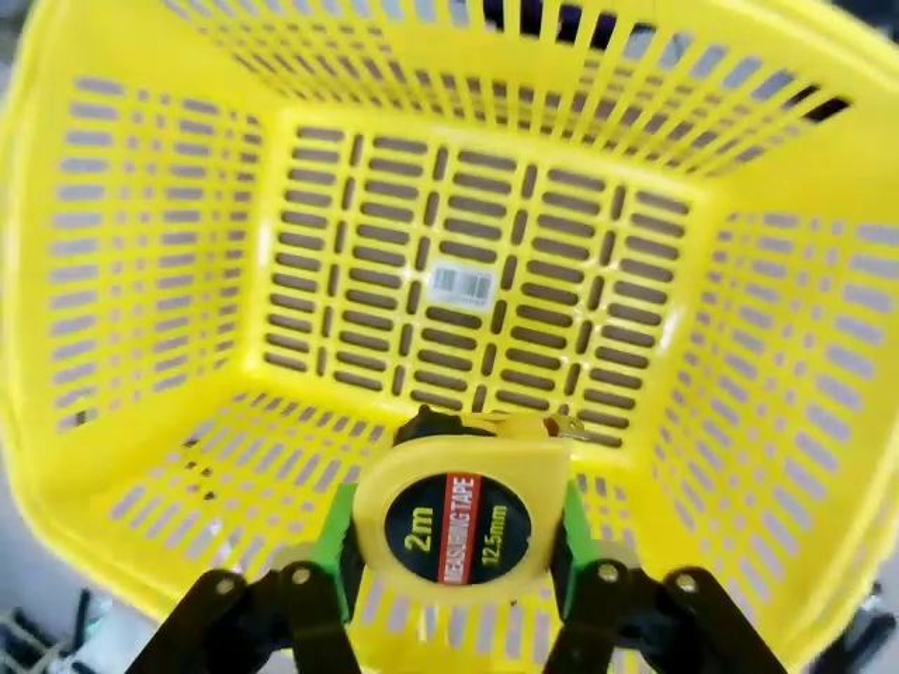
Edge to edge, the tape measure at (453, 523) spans 49 mm.
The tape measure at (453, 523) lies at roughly 116 mm from the camera.
